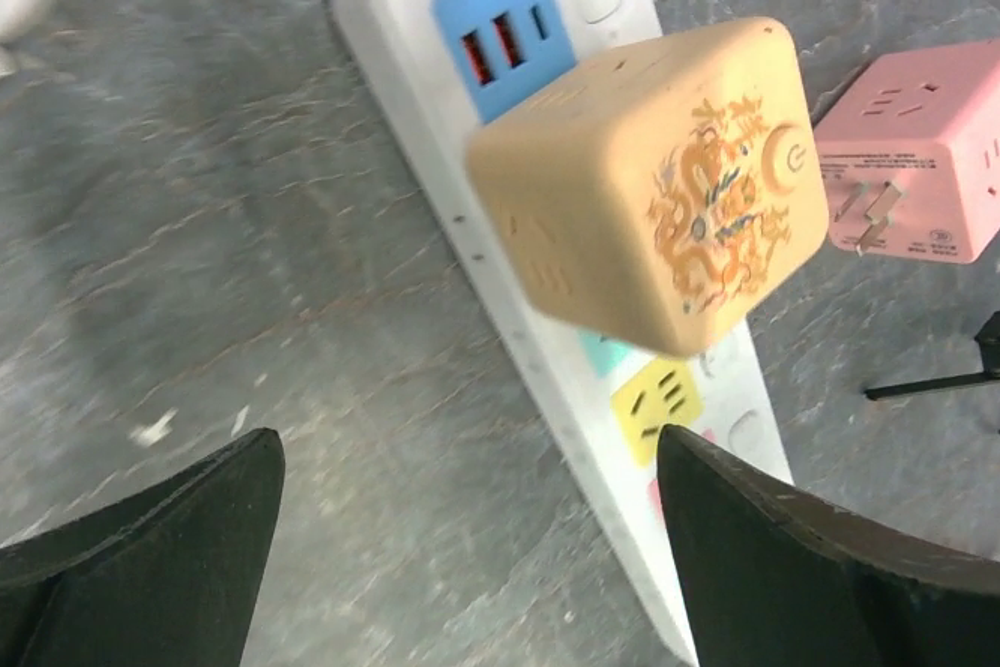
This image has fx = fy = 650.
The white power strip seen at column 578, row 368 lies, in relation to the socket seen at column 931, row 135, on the left side of it in the image.
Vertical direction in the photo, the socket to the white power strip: down.
